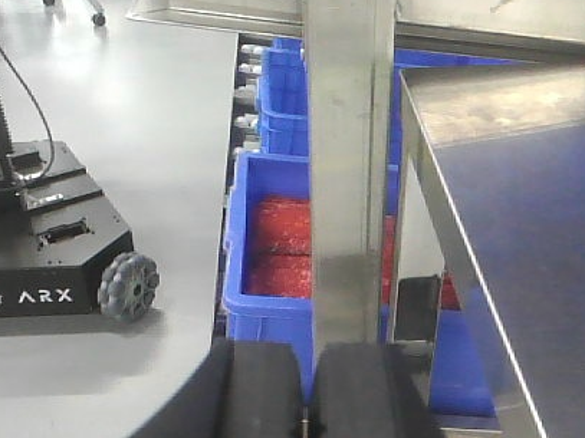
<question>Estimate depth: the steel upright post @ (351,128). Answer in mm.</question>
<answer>533 millimeters</answer>
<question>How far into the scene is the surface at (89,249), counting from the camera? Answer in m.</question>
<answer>1.464 meters</answer>
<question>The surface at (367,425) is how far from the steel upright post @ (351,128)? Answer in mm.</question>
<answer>453 millimeters</answer>
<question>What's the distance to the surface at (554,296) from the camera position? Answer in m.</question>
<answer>0.315 meters</answer>
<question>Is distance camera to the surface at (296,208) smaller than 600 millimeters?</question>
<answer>nope</answer>
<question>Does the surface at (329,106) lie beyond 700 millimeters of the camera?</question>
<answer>nope</answer>
